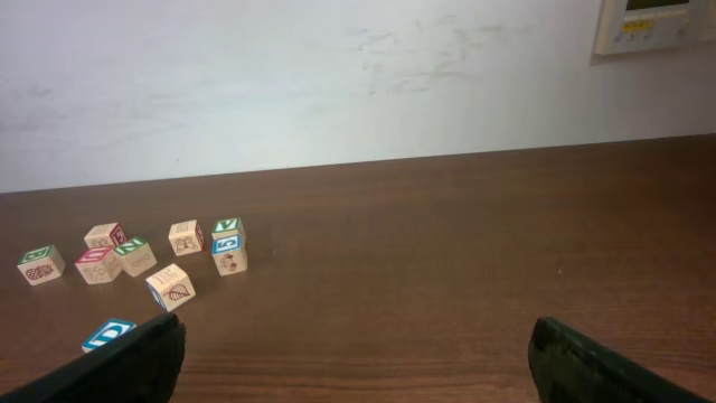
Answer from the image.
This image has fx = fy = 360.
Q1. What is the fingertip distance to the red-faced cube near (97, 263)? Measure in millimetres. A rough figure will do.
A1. 413

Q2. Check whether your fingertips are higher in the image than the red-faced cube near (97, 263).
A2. no

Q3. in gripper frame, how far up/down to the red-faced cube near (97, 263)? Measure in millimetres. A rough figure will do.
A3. 156 down

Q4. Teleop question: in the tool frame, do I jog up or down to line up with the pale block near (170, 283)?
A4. down

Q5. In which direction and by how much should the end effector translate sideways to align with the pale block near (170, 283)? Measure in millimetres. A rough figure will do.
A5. 180 left

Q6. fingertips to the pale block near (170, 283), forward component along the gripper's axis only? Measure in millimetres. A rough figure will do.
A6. 211

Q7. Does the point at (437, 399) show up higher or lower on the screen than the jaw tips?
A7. lower

